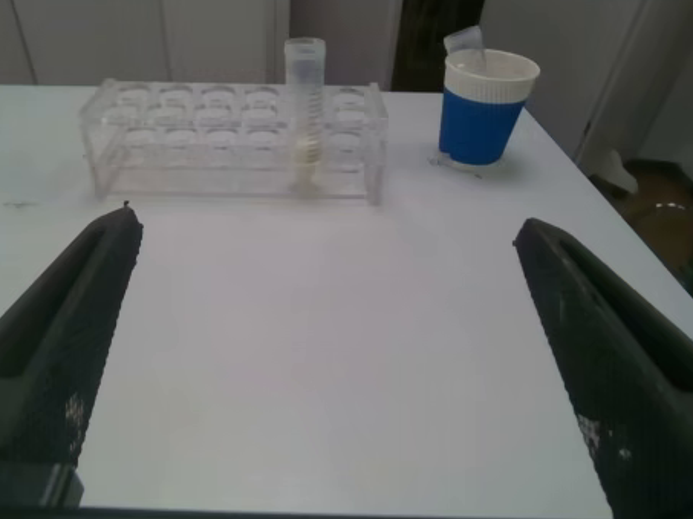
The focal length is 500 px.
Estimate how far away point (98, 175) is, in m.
0.41
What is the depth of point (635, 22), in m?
1.31
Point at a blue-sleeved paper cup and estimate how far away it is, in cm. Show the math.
Pixel: (490, 84)
Endpoints: (484, 164), (493, 51)
Span in the image = √((493 − 484)² + (164 − 51)²) = 113 px
Actual span ≈ 9.9 cm
Depth = focal length × actual span ÷ span in the image = 500 × 9.9 ÷ 113 = 43.8 cm
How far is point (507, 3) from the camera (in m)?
1.40
